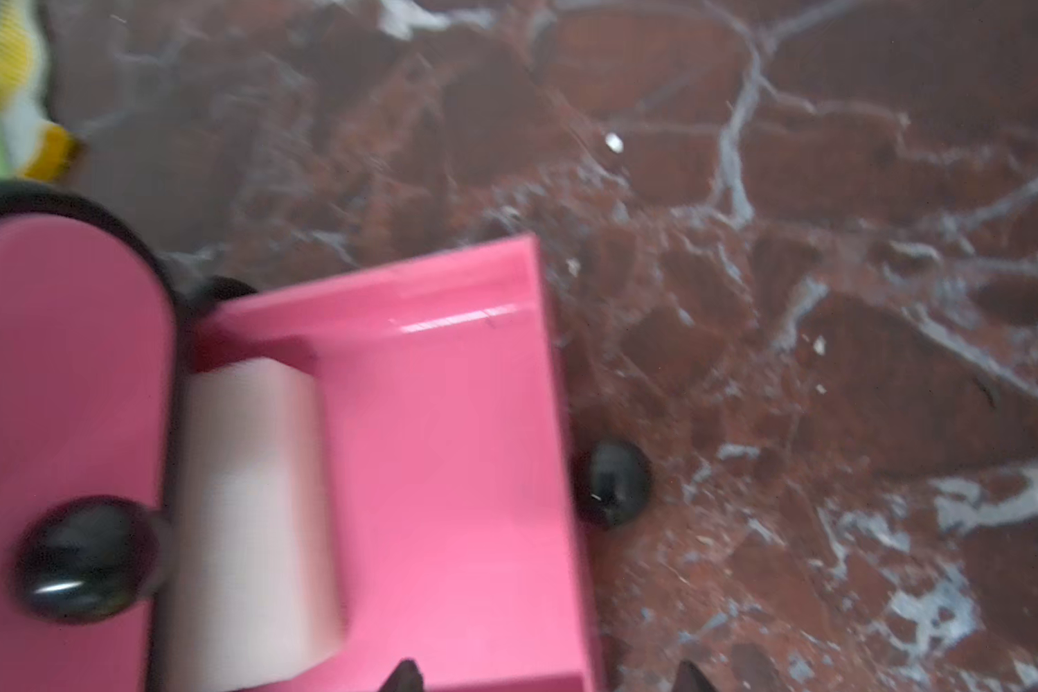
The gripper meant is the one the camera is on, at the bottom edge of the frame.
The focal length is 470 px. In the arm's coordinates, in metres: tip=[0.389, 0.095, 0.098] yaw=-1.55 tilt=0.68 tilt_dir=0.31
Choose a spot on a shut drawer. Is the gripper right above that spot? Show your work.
Shut drawer: at (36, 428)
Going straight down, the gripper lands at: (584, 620)
Gap right in the image: about -0.133 m
Gap up in the image: about 0.052 m
Image right, in the arm's axes = (cos(yaw), sin(yaw)) = (cos(-1.55), sin(-1.55)) = (0.021, -1.000)
Image up, in the arm's axes = (-sin(yaw), cos(yaw)) = (1.000, 0.021)
Move = gap right * image right + gap up * image up = -0.133 * (0.021, -1.000) + 0.052 * (1.000, 0.021) = (0.049, 0.134) m
New position = tip + move = (0.389, 0.095) + (0.049, 0.134) = (0.438, 0.229) m
Length of the move = sqrt(0.049^2 + 0.134^2) = 0.143 m
Lined up (within 0.02 m)? 0.143 >= 0.02, so no
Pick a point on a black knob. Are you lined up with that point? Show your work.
Black knob: at (612, 483)
Going straight down, the gripper lands at: (584, 620)
Gap right in the image: about 0.009 m
Gap up in the image: about 0.041 m
Image right, in the arm's axes = (cos(yaw), sin(yaw)) = (cos(-1.55), sin(-1.55)) = (0.021, -1.000)
Image up, in the arm's axes = (-sin(yaw), cos(yaw)) = (1.000, 0.021)
Move = gap right * image right + gap up * image up = 0.009 * (0.021, -1.000) + 0.041 * (1.000, 0.021) = (0.041, -0.008) m
New position = tip + move = (0.389, 0.095) + (0.041, -0.008) = (0.430, 0.087) m
Length of the move = sqrt(0.041^2 + (-0.008)^2) = 0.042 m
Lined up (within 0.02 m)? 0.042 >= 0.02, so no
